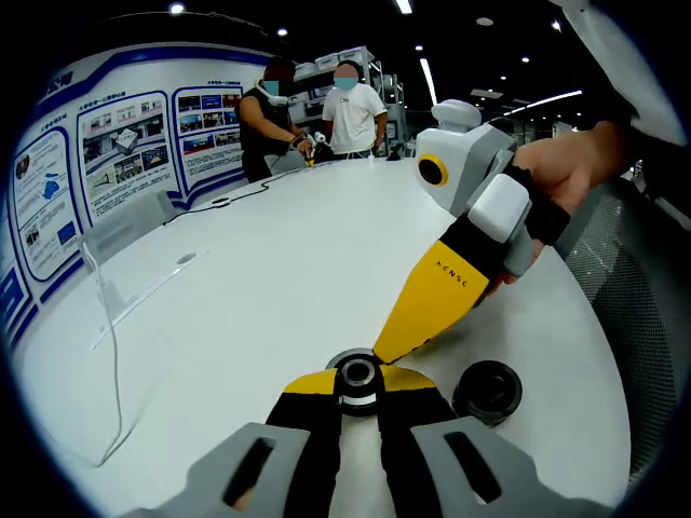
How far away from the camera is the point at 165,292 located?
24.8cm

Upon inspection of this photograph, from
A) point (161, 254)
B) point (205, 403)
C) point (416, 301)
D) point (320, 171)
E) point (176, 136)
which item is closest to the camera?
point (416, 301)

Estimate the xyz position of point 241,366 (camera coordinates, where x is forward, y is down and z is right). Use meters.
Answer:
(0.150, 0.079, -0.087)

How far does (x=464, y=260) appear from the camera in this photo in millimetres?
87

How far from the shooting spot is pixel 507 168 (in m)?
0.103

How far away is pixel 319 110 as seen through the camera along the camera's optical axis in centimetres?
212.8

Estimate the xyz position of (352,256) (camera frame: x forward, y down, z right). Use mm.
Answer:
(279, -11, -1)

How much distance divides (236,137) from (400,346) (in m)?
2.810

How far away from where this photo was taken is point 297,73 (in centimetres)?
186.9

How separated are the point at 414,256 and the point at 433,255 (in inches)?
6.97

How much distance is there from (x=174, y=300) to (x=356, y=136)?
1.762 m

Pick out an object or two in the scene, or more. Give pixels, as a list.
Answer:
- clear plastic stand (119,281)
- small metal wheel (356,380)

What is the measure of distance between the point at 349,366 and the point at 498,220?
10.8 centimetres

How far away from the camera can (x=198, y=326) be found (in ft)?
0.621

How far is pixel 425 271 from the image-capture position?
0.311 feet

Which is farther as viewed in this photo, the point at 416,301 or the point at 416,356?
the point at 416,356

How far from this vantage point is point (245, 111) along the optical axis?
0.962 m

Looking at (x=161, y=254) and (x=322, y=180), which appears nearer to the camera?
(x=161, y=254)
